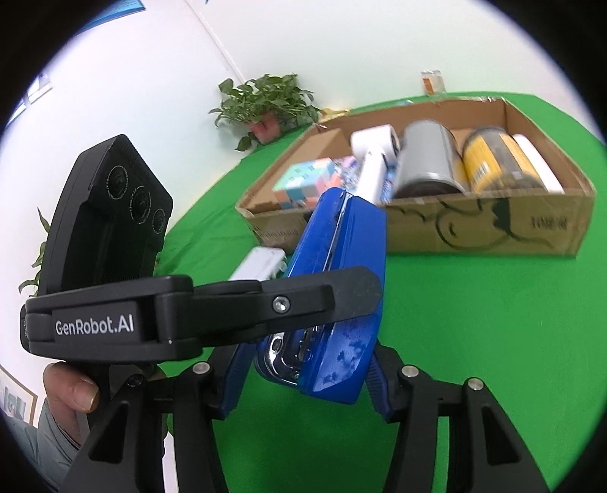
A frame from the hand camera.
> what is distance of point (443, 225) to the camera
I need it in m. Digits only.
0.173
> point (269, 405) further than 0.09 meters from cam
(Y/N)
Y.
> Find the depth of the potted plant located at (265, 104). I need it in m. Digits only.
0.760
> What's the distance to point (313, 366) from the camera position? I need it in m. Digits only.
0.095
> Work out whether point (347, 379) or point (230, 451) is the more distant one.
point (230, 451)
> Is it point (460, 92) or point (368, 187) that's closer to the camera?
point (368, 187)
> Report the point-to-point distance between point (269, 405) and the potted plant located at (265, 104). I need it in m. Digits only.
0.960
